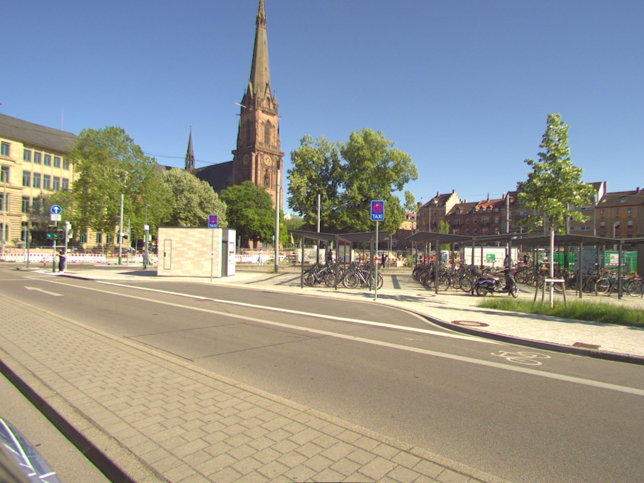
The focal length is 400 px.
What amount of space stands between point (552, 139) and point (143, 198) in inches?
2619

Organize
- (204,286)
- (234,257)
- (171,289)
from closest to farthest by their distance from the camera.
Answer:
(171,289) → (204,286) → (234,257)

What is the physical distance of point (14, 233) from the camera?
225 feet

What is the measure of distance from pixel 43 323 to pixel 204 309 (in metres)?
3.87

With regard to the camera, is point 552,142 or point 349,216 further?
point 349,216

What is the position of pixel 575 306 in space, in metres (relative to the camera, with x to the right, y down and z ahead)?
(7.19, 1.78, 11.18)

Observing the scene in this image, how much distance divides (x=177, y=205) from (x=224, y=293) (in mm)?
61345

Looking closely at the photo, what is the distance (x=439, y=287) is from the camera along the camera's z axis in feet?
57.4

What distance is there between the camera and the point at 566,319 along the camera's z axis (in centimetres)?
976

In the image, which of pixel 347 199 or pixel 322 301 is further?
pixel 347 199

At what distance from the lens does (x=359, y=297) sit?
46.5ft

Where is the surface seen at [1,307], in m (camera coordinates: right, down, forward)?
(-7.24, 1.45, 9.30)

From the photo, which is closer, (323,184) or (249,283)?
(249,283)

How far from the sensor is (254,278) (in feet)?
80.4

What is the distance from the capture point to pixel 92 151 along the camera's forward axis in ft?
208

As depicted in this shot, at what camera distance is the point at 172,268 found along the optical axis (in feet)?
76.8

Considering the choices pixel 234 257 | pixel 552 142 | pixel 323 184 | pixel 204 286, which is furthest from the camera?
pixel 323 184

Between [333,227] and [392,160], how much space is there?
13.8 metres

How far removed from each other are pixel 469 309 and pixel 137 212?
6585 centimetres

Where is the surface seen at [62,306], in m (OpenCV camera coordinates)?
(-6.74, 1.65, 10.66)

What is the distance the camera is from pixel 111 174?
6264 centimetres

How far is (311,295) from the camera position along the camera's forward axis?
14.3m

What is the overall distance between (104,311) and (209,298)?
3.85m
